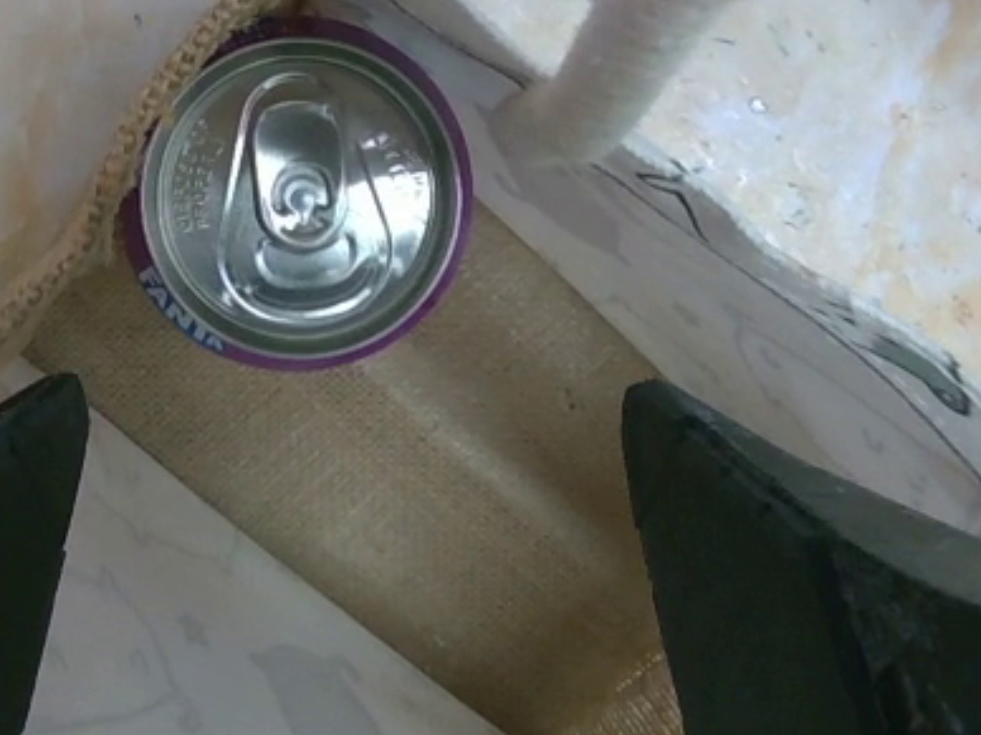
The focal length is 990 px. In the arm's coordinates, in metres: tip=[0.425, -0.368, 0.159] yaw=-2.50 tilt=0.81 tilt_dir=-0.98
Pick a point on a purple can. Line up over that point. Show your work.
Purple can: pixel (304, 195)
Where the gripper would land: (350, 378)
Gap right in the picture ≈ -0.008 m
Gap up in the picture ≈ 0.032 m
Picture right, in the arm's axes = (cos(yaw), sin(yaw)) = (cos(-2.50), sin(-2.50)) = (-0.801, -0.598)
Picture up, in the arm's axes = (-sin(yaw), cos(yaw)) = (0.598, -0.801)
Move = gap right × picture right + gap up × picture up = -0.008 × (-0.801, -0.598) + 0.032 × (0.598, -0.801) = (0.026, -0.021) m
New position = tip + move = (0.425, -0.368) + (0.026, -0.021) = (0.451, -0.389) m
Length of the move = √(0.026² + (-0.021)²) = 0.033 m
Lined up before moving (within 0.02 m)? 0.033 ≥ 0.02, so no
